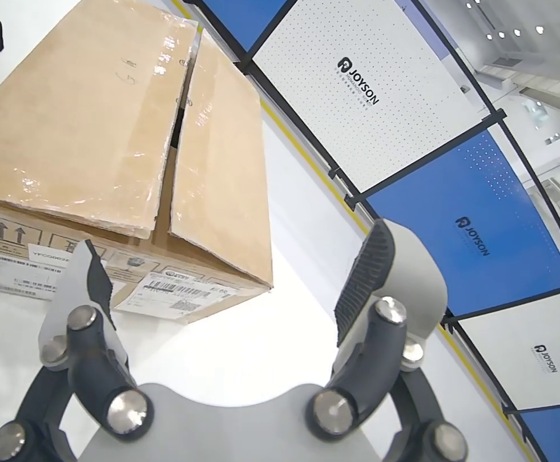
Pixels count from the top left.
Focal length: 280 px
[request] Find the distance between the point at (85,190) and the camera.
[reply] 0.5 ft
[request] Camera distance of the point at (158,157)?
[reply] 0.7 ft
[request] Work out how far the point at (535,374) is from the camera's viewpoint.
[reply] 8.6 ft
[request] How long would a straight line from the point at (332,64) to the point at (85,190) be?
[reply] 7.4 ft
[request] What's the depth of the point at (313,28) in this frame?
[reply] 6.3 ft
[request] From the camera, how far is the point at (547,307)?
[reply] 7.6 ft
